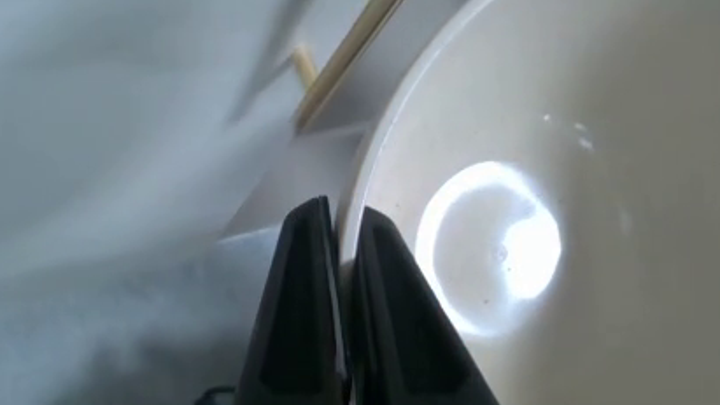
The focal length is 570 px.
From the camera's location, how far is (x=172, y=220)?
1.505ft

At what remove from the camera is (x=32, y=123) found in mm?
218

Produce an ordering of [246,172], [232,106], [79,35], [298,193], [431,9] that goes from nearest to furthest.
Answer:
[79,35] → [232,106] → [246,172] → [431,9] → [298,193]

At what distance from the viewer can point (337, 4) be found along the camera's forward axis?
239 mm

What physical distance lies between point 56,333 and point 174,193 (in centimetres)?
42.4

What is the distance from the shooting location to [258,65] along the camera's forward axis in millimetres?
258

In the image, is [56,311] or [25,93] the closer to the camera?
[25,93]

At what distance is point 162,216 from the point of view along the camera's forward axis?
0.433 metres

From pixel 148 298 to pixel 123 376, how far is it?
0.107 meters

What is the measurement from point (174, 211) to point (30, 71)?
254mm

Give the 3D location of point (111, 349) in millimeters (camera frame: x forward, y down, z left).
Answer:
(705, 192, 327)

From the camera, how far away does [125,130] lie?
0.259m

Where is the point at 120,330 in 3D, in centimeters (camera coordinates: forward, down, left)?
(71.8, 16.9, 31.9)

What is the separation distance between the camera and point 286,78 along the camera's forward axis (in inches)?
11.26

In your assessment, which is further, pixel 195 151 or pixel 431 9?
pixel 431 9

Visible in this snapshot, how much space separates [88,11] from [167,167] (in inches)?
6.71

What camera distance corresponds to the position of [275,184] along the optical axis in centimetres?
74.3
